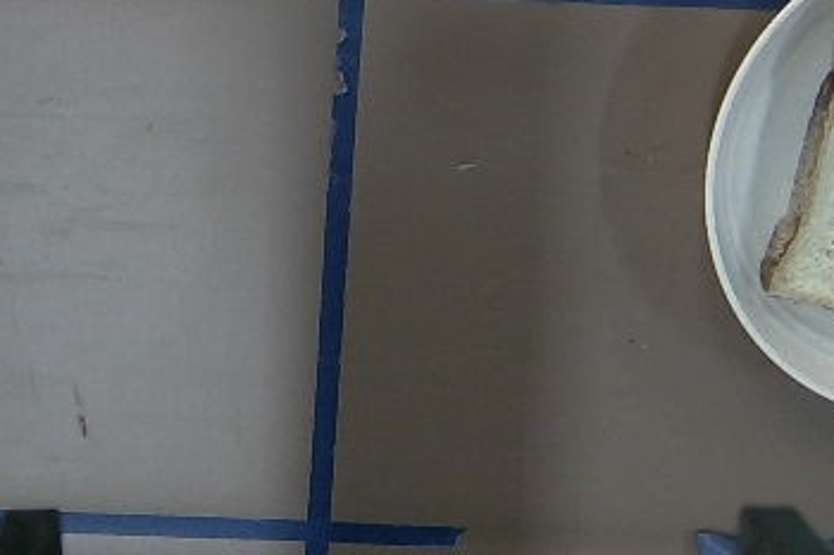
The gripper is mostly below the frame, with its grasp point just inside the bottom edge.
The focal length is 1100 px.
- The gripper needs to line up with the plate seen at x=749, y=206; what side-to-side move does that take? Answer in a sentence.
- The left-right offset of the plate seen at x=749, y=206 with respect to the end effector is 165 mm to the right.
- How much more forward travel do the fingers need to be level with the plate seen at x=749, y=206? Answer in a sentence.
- In the gripper's forward direction, the gap from the tips to the plate seen at x=749, y=206 measures 288 mm.
